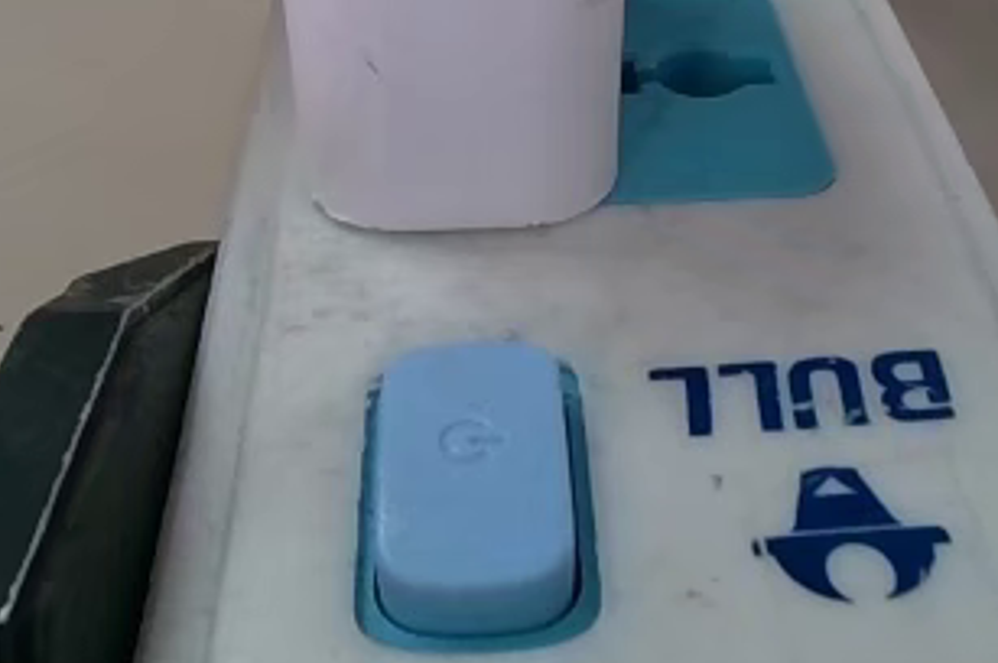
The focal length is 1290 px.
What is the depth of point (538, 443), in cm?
7.2
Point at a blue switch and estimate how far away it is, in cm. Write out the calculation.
Position in the image: (472, 502)
Edge pixels: (471, 342), (471, 638)
Size in pixels = 638 - 342 = 296 px
Real size: about 1.7 cm
Distance = focal length * real size / size in pixels = 1290 * 1.7 / 296 = 7.4 cm
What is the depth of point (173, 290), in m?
0.089
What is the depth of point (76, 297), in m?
0.086
